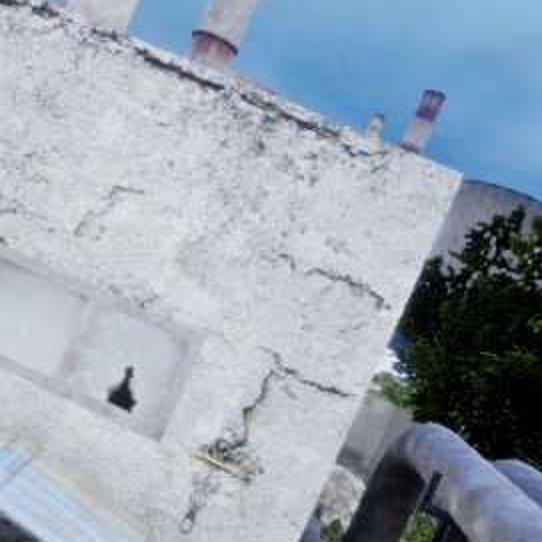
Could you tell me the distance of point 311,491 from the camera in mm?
7322

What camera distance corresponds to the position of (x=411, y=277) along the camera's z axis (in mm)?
7306

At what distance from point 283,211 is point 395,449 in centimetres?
306

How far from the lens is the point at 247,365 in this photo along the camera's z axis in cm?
727

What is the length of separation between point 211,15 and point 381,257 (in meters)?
72.9

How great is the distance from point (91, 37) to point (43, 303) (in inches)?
382

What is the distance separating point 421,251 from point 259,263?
1778mm

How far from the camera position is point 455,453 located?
21.0ft

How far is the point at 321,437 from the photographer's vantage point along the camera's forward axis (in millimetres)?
7312

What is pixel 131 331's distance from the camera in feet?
83.1

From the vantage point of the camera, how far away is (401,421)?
25.7 m

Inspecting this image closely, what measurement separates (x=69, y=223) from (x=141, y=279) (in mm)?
1064

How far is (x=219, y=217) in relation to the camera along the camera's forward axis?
7.22 metres

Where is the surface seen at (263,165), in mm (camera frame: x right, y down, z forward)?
(-120, -1204, 7225)

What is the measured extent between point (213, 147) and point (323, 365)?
9.00 ft

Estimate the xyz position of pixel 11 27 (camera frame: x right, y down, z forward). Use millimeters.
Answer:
(-3055, -2865, 7089)

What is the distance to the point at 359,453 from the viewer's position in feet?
84.3

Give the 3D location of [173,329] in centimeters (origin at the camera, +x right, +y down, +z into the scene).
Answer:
(-115, 66, 727)
